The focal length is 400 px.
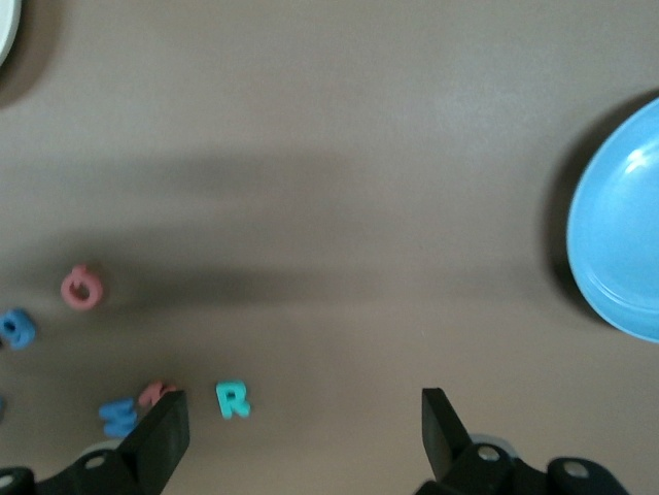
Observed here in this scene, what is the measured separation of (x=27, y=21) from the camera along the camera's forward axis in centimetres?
29.7

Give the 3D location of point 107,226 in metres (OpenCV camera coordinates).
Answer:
(-0.190, -0.019, 0.335)

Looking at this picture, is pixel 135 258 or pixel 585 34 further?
pixel 135 258

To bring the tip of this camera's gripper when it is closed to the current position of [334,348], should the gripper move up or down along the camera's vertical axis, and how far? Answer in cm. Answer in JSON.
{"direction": "down", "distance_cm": 2.8}

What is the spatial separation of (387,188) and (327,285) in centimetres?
9.5

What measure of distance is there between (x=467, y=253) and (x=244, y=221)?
18.6cm

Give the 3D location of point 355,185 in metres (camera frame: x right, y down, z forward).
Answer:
(0.019, -0.051, 0.317)

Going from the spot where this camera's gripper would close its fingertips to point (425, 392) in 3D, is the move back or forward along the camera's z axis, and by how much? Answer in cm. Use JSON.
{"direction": "back", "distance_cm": 2.4}

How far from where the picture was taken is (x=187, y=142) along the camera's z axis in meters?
0.314

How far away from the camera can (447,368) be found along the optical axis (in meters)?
0.355

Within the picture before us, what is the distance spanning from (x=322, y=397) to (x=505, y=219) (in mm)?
224

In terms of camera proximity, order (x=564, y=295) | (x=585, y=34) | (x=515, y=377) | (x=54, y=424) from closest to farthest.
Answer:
1. (x=585, y=34)
2. (x=564, y=295)
3. (x=515, y=377)
4. (x=54, y=424)

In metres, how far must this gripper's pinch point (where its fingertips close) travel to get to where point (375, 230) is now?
0.185

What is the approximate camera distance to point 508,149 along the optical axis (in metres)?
0.305

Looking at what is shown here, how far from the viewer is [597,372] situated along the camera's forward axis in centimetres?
34.8

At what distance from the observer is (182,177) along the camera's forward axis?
1.055ft

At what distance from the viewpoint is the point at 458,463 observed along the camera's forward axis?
10.1 centimetres

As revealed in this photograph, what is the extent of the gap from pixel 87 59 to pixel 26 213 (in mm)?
140

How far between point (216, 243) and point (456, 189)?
20.1 cm

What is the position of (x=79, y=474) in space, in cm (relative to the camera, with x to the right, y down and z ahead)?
(-6.3, 5.6, 9.8)

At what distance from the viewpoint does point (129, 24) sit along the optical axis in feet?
0.966

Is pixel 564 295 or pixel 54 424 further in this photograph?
pixel 54 424

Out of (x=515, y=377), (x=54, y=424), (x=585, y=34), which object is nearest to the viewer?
(x=585, y=34)

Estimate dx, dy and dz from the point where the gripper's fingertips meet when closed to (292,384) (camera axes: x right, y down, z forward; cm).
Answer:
(-2.5, 6.4, 20.1)

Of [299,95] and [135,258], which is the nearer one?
[299,95]

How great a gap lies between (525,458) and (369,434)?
0.150m

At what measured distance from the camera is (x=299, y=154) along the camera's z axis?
31.3cm
